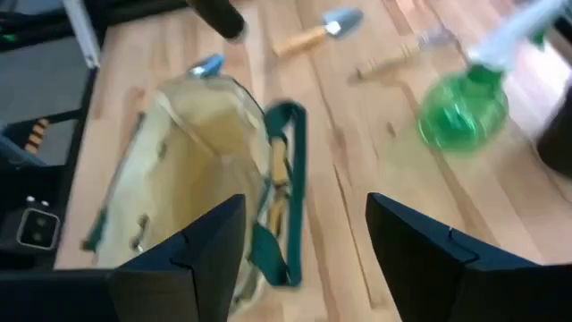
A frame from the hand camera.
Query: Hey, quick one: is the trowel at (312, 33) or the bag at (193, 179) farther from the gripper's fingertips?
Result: The trowel
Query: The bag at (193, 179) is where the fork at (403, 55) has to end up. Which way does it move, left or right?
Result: Left
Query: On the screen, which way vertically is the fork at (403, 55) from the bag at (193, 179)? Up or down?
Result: Up
